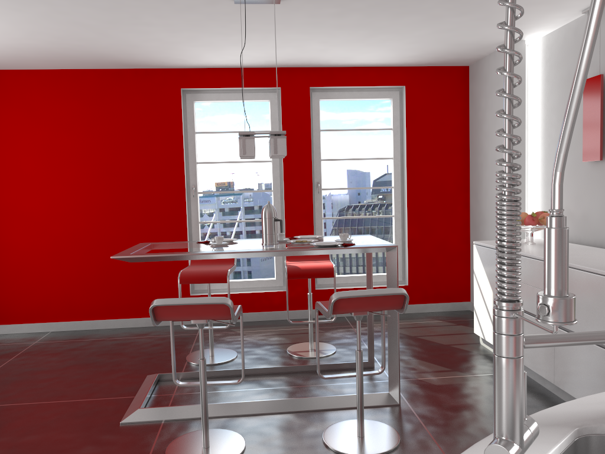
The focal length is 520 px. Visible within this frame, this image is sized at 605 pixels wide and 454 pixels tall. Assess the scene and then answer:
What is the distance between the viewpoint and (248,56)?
16.0 ft

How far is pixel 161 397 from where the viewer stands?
3494 mm

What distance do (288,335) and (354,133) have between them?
2.22 metres

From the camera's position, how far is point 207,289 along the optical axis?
5.55 meters

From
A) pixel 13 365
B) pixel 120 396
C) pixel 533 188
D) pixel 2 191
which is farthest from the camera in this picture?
pixel 2 191

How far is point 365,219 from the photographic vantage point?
5647 millimetres

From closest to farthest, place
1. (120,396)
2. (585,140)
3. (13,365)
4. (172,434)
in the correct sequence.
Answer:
(172,434) → (120,396) → (585,140) → (13,365)

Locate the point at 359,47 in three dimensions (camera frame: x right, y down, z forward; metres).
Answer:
(0.51, -1.60, 4.67)

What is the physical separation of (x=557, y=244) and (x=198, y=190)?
506 cm

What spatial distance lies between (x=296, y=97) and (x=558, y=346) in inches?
192

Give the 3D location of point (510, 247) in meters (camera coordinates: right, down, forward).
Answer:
(0.29, 0.03, 0.72)

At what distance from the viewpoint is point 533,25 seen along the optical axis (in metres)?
4.17

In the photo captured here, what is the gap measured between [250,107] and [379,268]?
219 centimetres

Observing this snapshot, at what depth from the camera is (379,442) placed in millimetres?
2768

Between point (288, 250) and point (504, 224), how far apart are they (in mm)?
2435

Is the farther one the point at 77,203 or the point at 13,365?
the point at 77,203

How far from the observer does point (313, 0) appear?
3464 mm

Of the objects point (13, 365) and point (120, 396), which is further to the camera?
point (13, 365)

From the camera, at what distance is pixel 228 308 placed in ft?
8.28

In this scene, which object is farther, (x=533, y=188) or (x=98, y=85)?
(x=98, y=85)

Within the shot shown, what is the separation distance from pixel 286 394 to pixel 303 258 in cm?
134

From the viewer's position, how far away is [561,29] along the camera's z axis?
13.8 feet

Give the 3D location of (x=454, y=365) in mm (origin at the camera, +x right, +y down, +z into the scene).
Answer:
(1146, 1043, 3962)
